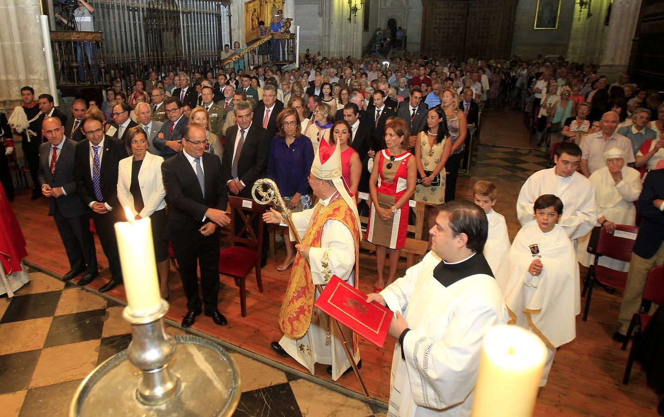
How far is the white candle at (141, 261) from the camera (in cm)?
80.8
